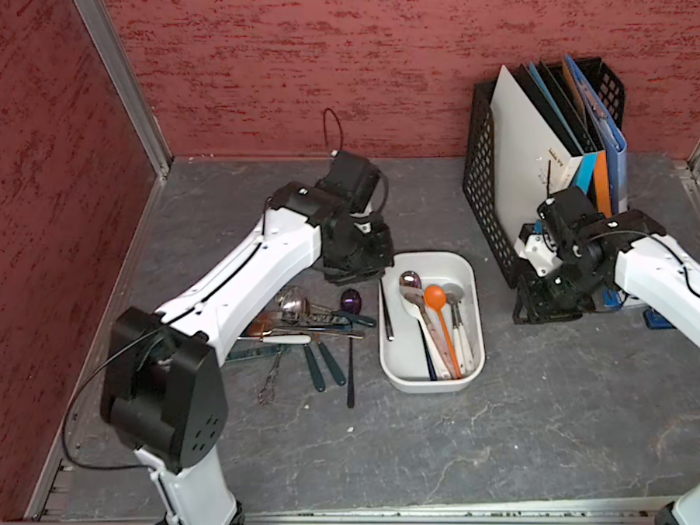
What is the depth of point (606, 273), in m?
0.628
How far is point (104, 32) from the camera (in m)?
0.995
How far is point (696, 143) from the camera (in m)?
1.229
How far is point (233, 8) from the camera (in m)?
0.993
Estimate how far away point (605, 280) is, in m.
0.632
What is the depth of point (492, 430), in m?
0.868
